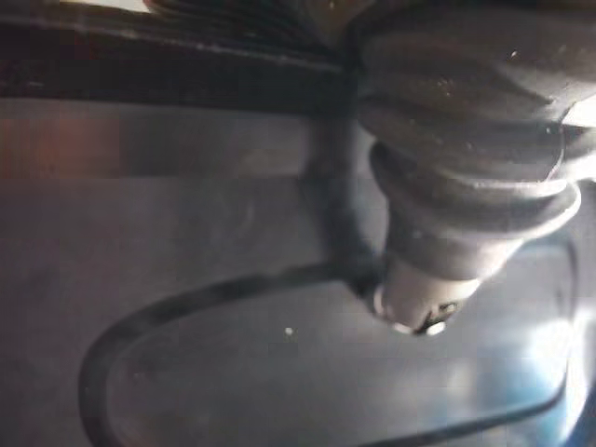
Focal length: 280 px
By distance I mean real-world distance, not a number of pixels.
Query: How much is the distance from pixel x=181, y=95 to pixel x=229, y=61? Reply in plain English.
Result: Around 0.9in, point to point.
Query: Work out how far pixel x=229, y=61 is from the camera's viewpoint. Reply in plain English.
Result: Depth: 3.9in.
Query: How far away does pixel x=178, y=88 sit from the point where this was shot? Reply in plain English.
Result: 4.0in, roughly.
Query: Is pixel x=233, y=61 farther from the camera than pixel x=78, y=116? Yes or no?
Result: No.
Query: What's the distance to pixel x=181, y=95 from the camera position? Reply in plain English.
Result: Roughly 4.1in from the viewpoint.
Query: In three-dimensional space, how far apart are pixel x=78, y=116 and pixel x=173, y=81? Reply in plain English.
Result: Looks like 2.2in.
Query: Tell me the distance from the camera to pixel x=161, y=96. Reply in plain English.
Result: Roughly 4.2in from the viewpoint.
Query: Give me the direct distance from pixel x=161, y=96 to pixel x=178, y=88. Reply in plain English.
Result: Roughly 0.3in.
